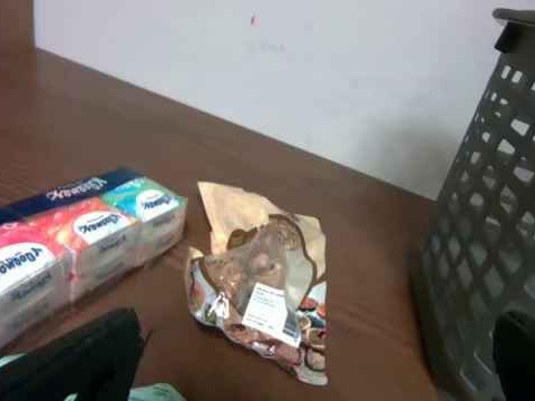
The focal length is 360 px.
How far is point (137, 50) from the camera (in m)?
0.589
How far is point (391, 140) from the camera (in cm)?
59.6
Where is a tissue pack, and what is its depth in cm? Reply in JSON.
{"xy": [57, 251], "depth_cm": 22.4}
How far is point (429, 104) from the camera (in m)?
0.558
